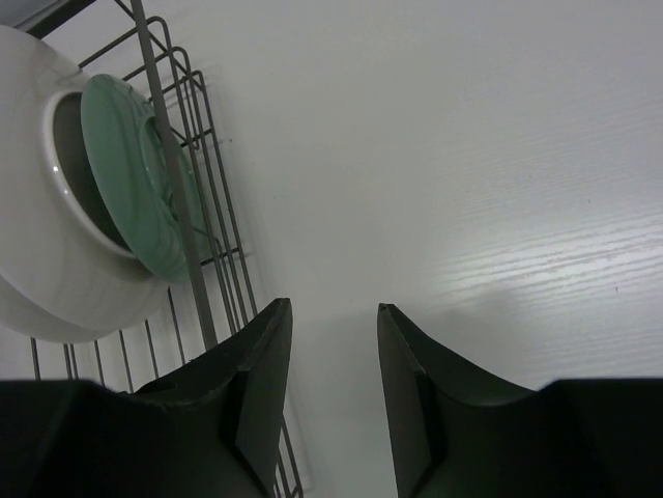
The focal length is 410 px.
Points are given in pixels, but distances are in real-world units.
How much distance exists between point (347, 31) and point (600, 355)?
1.004 ft

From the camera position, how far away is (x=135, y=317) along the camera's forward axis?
282mm

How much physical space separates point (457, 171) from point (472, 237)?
4.9cm

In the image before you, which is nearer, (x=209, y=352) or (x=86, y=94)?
(x=209, y=352)

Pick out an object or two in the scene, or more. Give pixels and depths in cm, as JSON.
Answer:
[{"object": "larger white plate", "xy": [41, 260], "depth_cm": 21.2}, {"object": "small teal plate", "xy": [131, 198], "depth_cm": 24.0}]

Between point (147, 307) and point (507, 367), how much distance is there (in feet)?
0.830

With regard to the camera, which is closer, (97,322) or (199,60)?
(97,322)

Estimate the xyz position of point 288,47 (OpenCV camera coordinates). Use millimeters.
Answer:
(-45, -182, 357)

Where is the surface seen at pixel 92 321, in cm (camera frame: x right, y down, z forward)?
(-14.8, 4.0, 24.3)

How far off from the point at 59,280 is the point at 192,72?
0.799ft

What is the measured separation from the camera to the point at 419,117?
30.8cm

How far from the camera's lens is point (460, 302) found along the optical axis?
0.282m

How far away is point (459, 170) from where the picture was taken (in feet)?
0.961

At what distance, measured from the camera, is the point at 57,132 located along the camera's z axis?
22.5cm

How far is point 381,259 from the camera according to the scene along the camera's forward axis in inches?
12.02

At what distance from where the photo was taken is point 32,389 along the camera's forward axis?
0.110ft

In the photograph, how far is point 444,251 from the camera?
0.290 metres

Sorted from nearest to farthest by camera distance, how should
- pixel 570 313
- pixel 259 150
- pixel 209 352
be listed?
pixel 209 352 → pixel 570 313 → pixel 259 150
